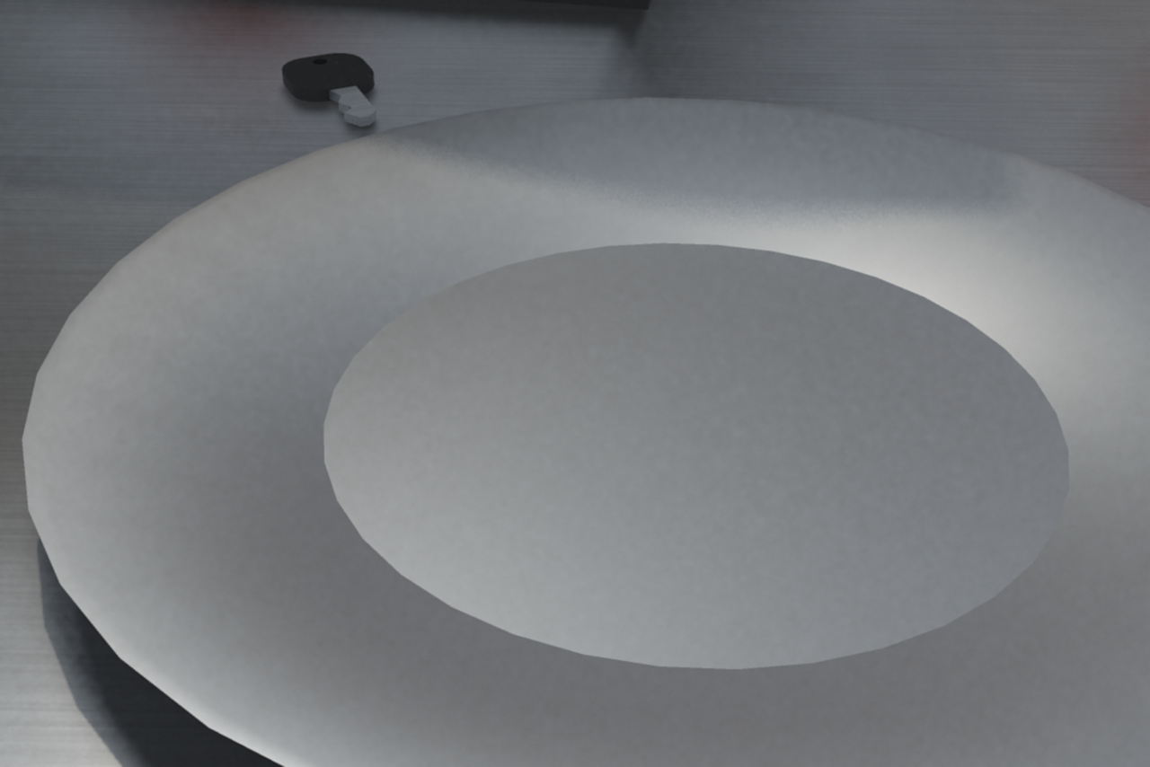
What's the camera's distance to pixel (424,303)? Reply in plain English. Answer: That's 377 mm.
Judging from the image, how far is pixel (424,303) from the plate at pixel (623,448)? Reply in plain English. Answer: It's about 67 mm.
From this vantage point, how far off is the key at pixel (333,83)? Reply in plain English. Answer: Maybe 475 mm.
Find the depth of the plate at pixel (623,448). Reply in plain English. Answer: About 333 mm.
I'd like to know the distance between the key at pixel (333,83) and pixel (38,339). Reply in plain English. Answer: Best guess: 134 mm.
